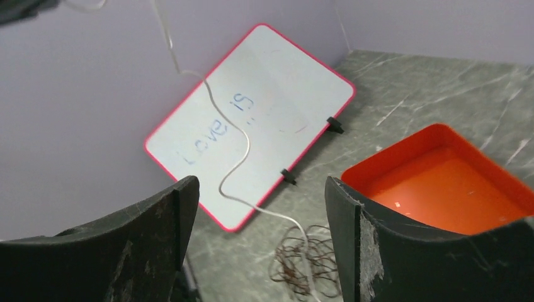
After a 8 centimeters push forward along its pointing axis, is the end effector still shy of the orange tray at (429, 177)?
yes
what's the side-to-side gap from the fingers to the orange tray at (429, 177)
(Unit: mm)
254 millimeters right to line up with the orange tray at (429, 177).
